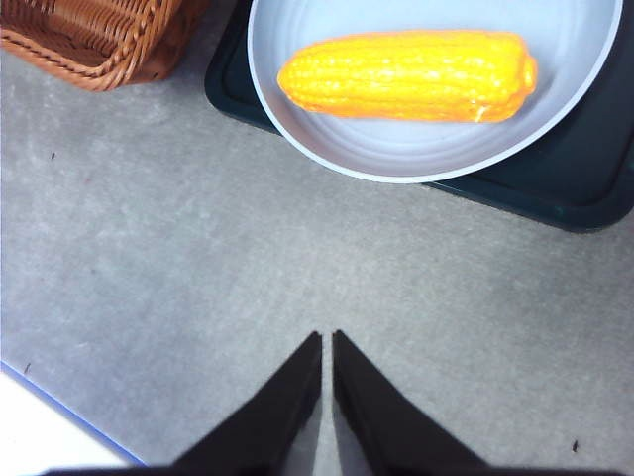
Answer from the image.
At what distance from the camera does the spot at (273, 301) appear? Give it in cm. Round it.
I'd say 27 cm.

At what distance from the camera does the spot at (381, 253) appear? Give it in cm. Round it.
I'd say 26 cm.

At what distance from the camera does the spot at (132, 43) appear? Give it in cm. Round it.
I'd say 26 cm.

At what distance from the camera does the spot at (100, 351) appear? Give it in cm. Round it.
I'd say 30 cm.

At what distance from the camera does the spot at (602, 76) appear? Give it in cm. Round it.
I'd say 23 cm.

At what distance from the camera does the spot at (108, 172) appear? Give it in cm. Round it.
I'd say 33 cm.

